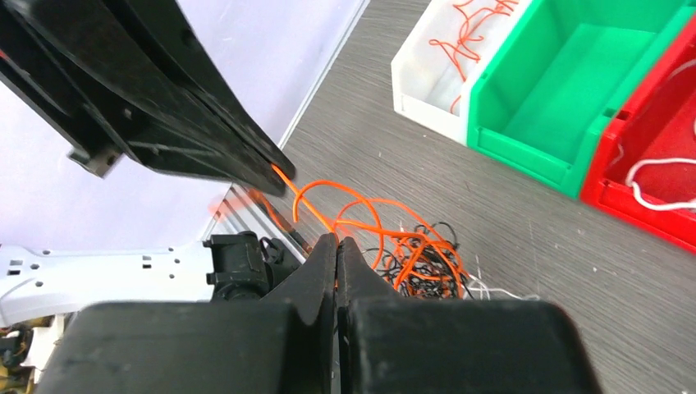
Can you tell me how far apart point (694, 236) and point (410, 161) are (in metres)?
0.279

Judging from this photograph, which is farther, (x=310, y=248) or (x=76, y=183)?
(x=76, y=183)

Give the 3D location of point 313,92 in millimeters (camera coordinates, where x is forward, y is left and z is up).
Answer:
(667, 57, 205)

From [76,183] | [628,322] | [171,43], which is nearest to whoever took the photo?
[171,43]

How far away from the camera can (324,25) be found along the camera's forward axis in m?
0.698

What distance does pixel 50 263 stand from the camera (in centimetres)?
33.3

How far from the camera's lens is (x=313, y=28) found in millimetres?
687

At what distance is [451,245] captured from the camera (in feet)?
1.262

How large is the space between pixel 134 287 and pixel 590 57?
0.511 meters

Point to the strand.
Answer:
[299, 194]

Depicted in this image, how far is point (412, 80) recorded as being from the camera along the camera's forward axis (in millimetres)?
439

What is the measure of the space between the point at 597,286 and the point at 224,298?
36.1 centimetres

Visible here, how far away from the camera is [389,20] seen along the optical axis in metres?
0.571

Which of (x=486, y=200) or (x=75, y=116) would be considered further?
(x=486, y=200)

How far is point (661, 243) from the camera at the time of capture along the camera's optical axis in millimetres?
274

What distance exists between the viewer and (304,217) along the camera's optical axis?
0.563 m

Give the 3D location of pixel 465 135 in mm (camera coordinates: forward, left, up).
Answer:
(371, -128, 69)

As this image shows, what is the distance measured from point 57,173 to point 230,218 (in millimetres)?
283
